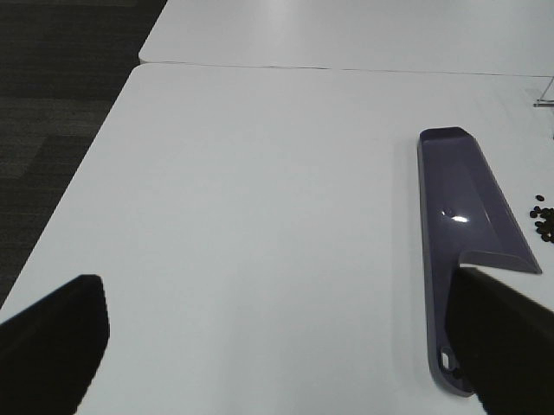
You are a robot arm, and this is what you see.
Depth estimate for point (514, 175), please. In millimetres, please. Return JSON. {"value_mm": 507}
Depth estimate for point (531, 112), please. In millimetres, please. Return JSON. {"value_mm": 587}
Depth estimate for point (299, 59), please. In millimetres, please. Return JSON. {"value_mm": 668}
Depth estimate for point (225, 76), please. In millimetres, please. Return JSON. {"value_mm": 636}
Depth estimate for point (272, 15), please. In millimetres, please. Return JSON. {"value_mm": 758}
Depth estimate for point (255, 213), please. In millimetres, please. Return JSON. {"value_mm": 465}
